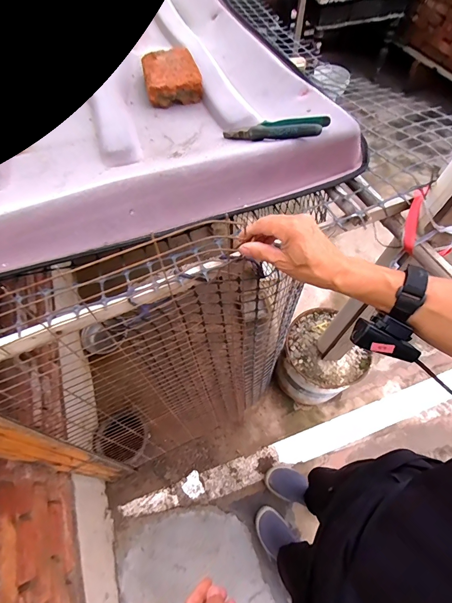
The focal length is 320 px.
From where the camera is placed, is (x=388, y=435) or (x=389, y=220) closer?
(x=389, y=220)

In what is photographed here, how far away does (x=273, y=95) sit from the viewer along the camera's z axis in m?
0.675

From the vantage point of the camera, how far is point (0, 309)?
17.44 inches

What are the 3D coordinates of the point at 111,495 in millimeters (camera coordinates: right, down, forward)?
(-420, 709, 1182)

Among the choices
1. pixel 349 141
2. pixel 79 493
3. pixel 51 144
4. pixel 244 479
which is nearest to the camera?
pixel 349 141

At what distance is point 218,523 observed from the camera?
1142mm

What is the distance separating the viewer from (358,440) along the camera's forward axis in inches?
49.70

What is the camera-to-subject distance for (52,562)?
770mm

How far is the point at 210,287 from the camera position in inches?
20.96

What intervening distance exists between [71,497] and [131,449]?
0.202m

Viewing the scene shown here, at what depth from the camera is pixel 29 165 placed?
602 millimetres

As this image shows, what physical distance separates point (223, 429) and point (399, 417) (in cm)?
73.7

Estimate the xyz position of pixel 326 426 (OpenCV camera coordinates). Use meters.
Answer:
(0.408, 0.507, 1.314)

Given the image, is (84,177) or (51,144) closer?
(84,177)

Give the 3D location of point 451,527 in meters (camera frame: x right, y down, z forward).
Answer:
(0.174, 0.174, 0.249)

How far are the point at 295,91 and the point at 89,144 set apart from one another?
42.4 centimetres

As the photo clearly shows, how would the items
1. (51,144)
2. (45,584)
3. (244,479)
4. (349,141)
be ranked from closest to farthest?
(349,141), (51,144), (45,584), (244,479)

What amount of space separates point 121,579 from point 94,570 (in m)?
0.165

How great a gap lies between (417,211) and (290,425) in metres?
1.003

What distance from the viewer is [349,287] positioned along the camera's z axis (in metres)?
0.371

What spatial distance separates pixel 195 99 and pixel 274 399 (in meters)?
1.090

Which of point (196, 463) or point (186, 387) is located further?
point (196, 463)

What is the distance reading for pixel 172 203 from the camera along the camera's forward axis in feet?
1.603
